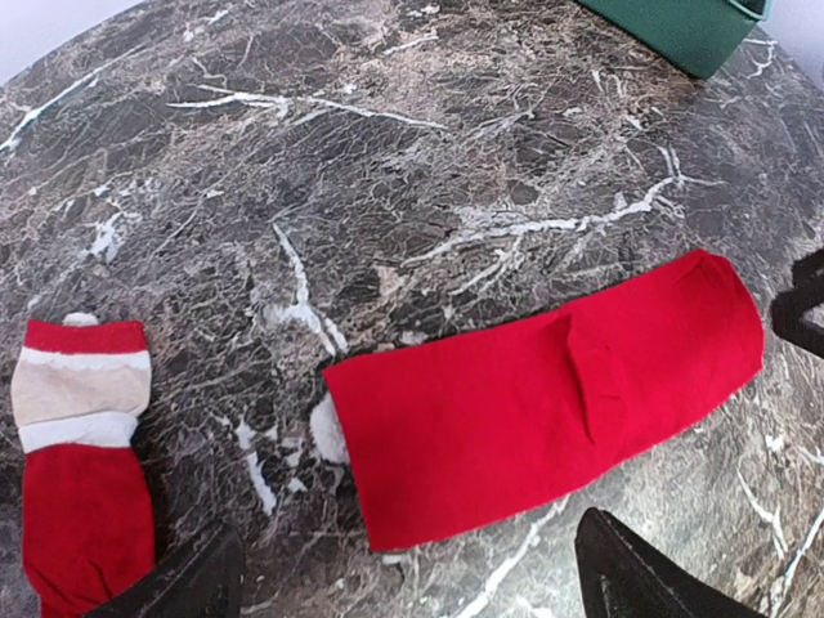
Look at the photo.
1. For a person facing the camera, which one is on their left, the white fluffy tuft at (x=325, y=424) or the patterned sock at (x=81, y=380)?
The white fluffy tuft.
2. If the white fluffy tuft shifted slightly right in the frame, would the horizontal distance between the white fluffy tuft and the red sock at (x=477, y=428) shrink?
Yes.
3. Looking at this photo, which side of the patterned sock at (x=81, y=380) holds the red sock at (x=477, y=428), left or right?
Right.
